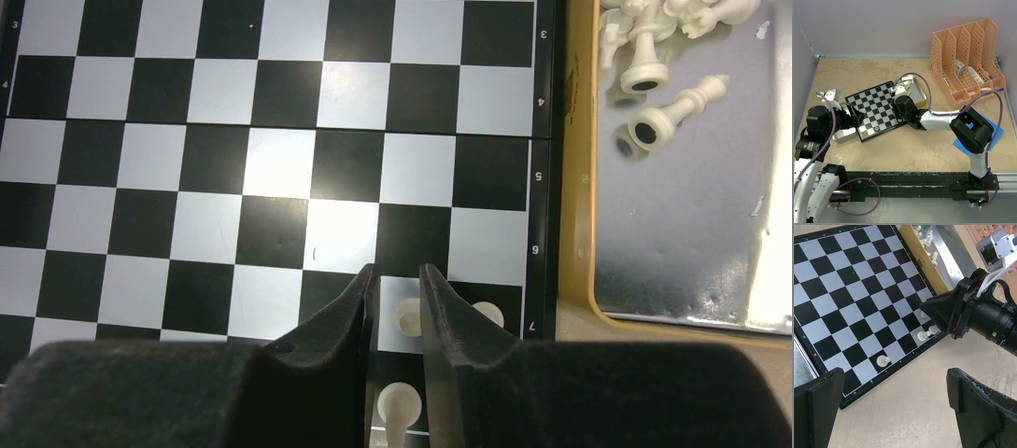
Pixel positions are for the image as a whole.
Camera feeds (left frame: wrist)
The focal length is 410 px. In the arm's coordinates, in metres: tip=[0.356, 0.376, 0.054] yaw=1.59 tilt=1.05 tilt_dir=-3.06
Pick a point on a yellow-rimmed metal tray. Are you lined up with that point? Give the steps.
Yellow-rimmed metal tray: pixel (691, 233)
Going straight down, the gripper lands at: (405, 275)
Offset right in the image ≈ 0.124 m
Offset up in the image ≈ 0.018 m
Image right, in the arm's axes = (cos(yaw), sin(yaw)) = (cos(1.59), sin(1.59)) = (-0.019, 1.000)
Image up, in the arm's axes = (-sin(yaw), cos(yaw)) = (-1.000, -0.019)
Move = offset right × image right + offset up × image up = 0.124 × (-0.019, 1.000) + 0.018 × (-1.000, -0.019) = (-0.020, 0.124) m
New position = tip + move = (0.356, 0.376) + (-0.020, 0.124) = (0.336, 0.500) m
Length of the move = √((-0.020)² + 0.124²) = 0.126 m
Lined up (within 0.02 m)? 0.126 ≥ 0.02, so no
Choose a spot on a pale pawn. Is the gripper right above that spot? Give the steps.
Pale pawn: pixel (408, 317)
Going straight down, the gripper lands at: (405, 275)
Offset right in the image ≈ 0.001 m
Offset up in the image ≈ -0.019 m
Image right, in the arm's axes = (cos(yaw), sin(yaw)) = (cos(1.59), sin(1.59)) = (-0.019, 1.000)
Image up, in the arm's axes = (-sin(yaw), cos(yaw)) = (-1.000, -0.019)
Move = offset right × image right + offset up × image up = 0.001 × (-0.019, 1.000) + (-0.019) × (-1.000, -0.019) = (0.019, 0.001) m
New position = tip + move = (0.356, 0.376) + (0.019, 0.001) = (0.375, 0.377) m
Length of the move = √(0.019² + 0.001²) = 0.019 m
Lined up (within 0.02 m)? 0.019 < 0.02, so yes
